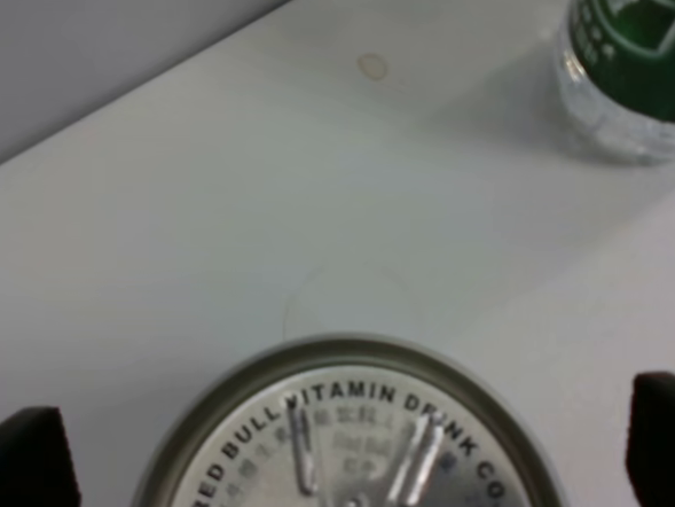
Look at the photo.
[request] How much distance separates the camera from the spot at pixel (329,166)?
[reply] Around 0.207 metres.
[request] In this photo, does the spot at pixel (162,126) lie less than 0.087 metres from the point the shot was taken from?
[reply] Nope
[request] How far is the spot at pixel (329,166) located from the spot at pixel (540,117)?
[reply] They're about 0.066 metres apart.
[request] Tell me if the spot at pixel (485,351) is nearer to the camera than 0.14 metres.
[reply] Nope
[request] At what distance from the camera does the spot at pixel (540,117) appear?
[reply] That's 0.212 metres.
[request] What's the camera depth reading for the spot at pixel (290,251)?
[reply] It's 0.200 metres away.
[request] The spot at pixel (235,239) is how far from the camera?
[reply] Maybe 0.202 metres.
